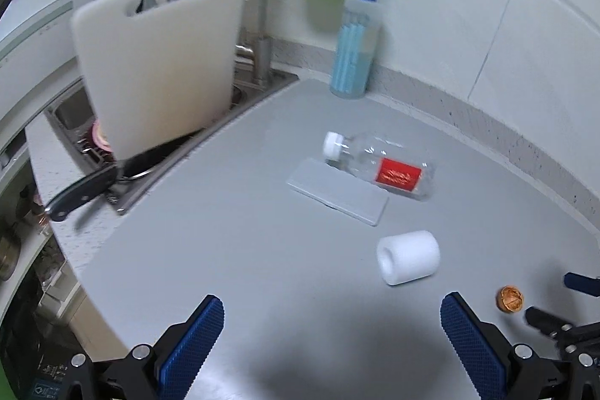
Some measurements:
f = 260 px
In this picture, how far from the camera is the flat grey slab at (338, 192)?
About 28.6cm
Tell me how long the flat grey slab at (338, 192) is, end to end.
About 11.1cm
